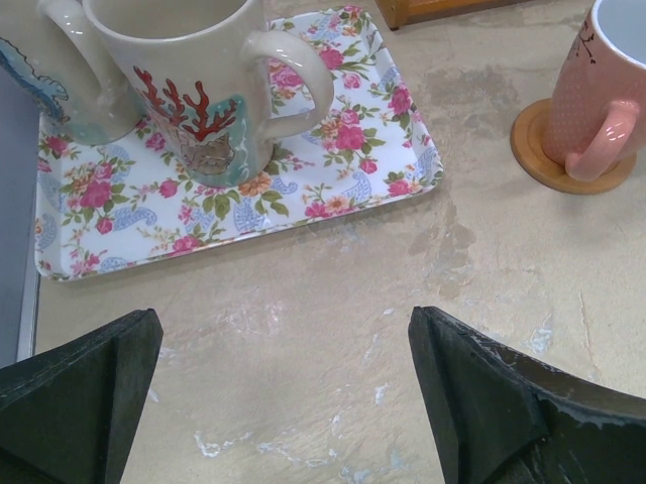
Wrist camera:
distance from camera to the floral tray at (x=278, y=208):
32.0 cm
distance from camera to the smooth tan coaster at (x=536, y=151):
33.2 cm
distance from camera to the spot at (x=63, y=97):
29.7 cm
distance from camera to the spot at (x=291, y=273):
30.0 cm
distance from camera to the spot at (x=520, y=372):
8.9 cm
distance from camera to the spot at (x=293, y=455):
24.9 cm
